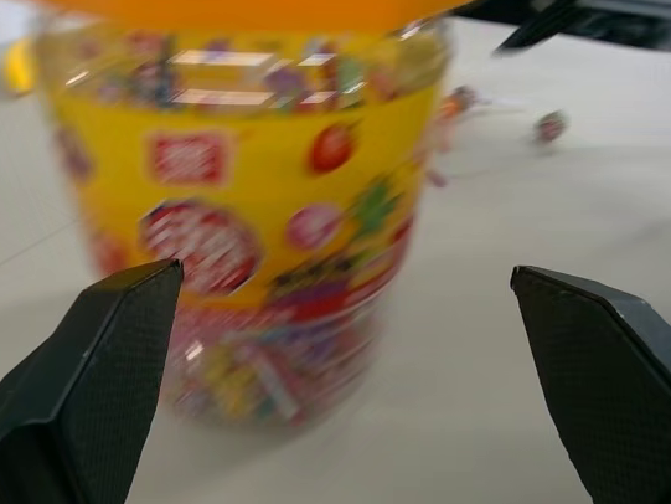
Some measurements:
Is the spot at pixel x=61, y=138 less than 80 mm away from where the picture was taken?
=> no
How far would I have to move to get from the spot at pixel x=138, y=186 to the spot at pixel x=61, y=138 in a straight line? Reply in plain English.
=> It's about 27 mm.
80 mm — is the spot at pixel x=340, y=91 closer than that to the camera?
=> no
